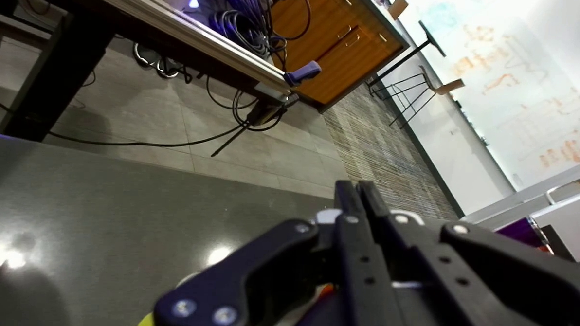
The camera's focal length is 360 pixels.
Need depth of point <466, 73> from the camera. 15.6 feet
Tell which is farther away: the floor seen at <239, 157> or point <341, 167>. Point <341, 167>
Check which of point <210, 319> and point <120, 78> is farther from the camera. Point <120, 78>
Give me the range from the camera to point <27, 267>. 0.6 feet
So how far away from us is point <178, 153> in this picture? 5.1 feet
